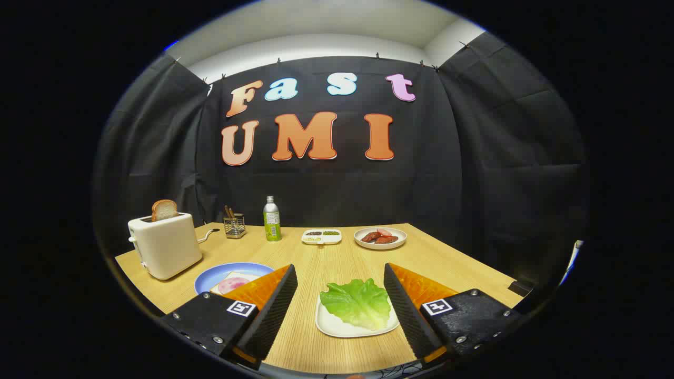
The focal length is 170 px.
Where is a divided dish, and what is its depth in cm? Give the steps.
Location: (321, 236)
Opposite edges: (301, 236), (342, 236)
Apparent span = 342 - 301 = 41 px
Physical span ≈ 16.3 cm
Distance = focal length · physical span / apparent span = 170 · 16.3 / 41 = 67.6 cm
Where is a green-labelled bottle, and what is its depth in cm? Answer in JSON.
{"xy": [271, 219], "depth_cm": 63.0}
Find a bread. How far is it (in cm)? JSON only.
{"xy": [238, 277], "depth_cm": 29.2}
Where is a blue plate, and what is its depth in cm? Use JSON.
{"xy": [210, 277], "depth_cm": 26.3}
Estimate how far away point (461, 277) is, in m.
0.30
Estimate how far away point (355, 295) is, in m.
0.25
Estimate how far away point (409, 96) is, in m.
0.83
